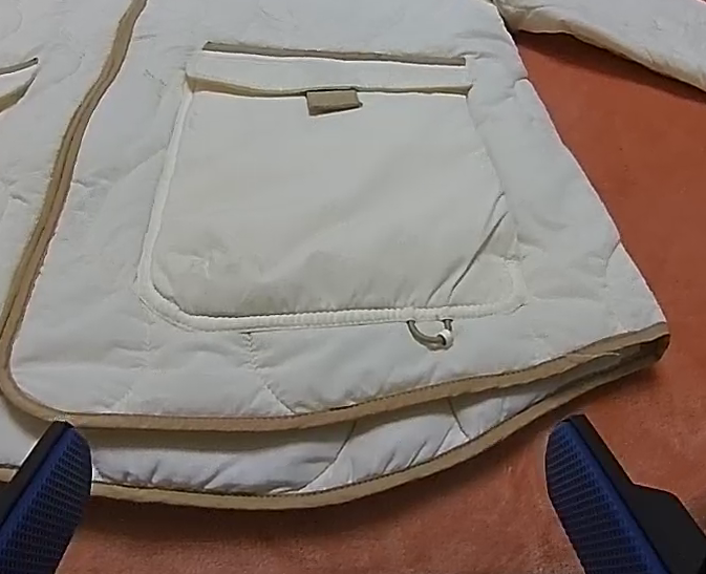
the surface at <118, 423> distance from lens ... 8.4 inches
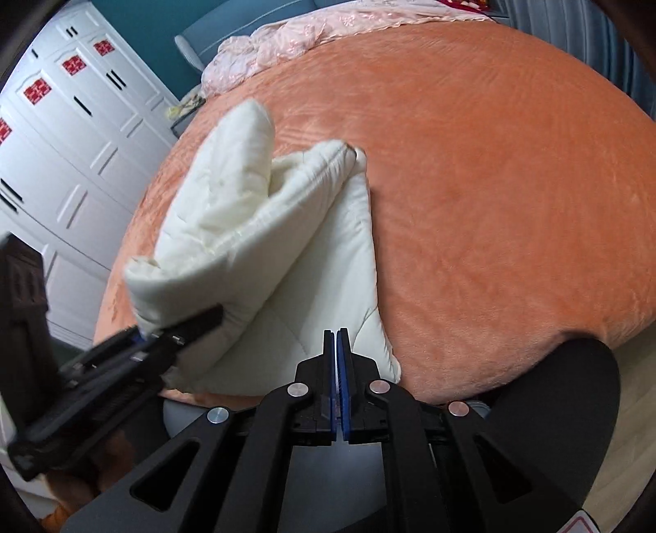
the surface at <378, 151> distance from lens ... 13.0 inches
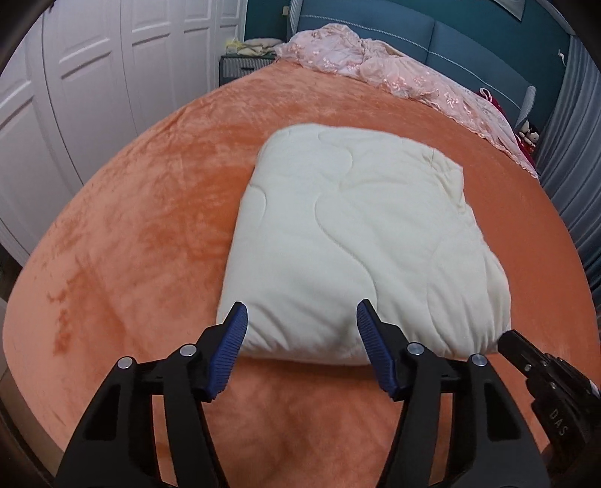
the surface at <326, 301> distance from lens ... 5.2 inches
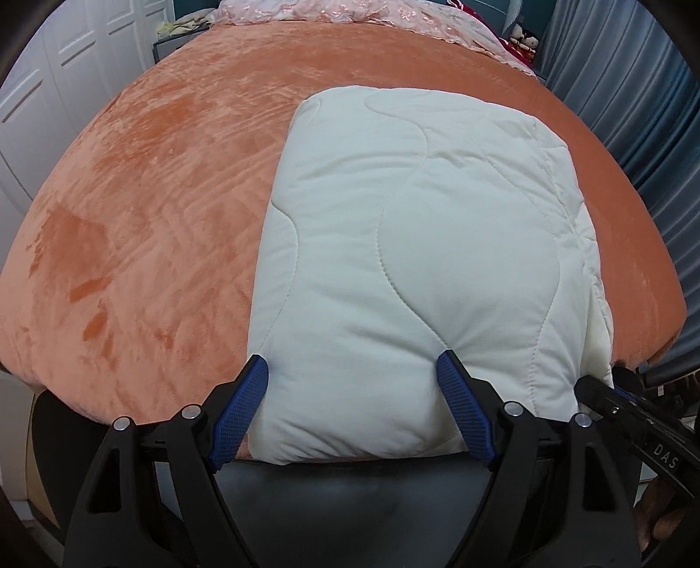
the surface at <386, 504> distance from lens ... 6.0 inches
